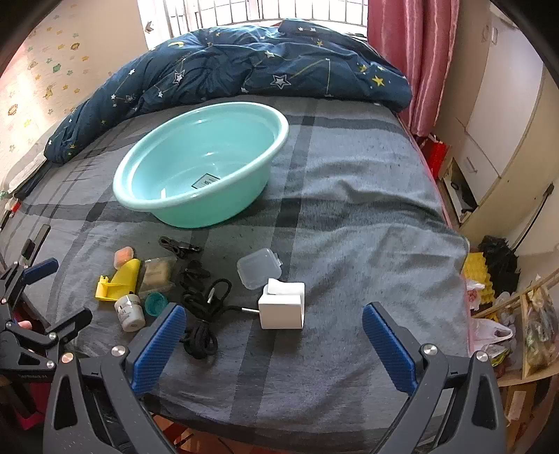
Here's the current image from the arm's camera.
<question>please estimate depth for the bunched navy star-print quilt at 245,66
Options: 46 centimeters | 195 centimeters | 95 centimeters | 22 centimeters</question>
<answer>46 centimeters</answer>
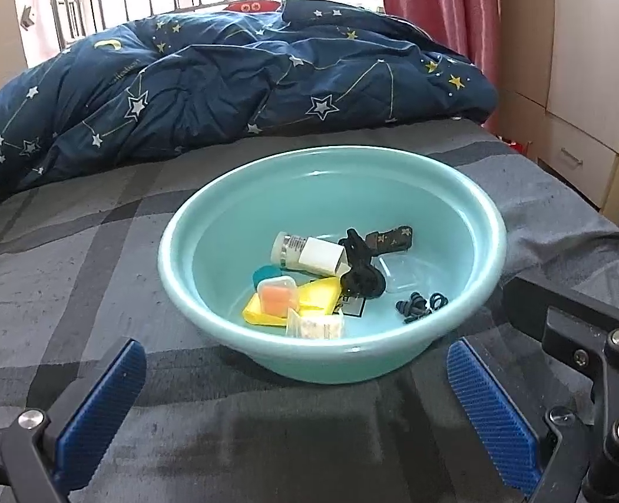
<question>please estimate depth for the white bottle at 308,254
Options: 51 centimeters | 35 centimeters | 113 centimeters | 76 centimeters</question>
<answer>35 centimeters</answer>
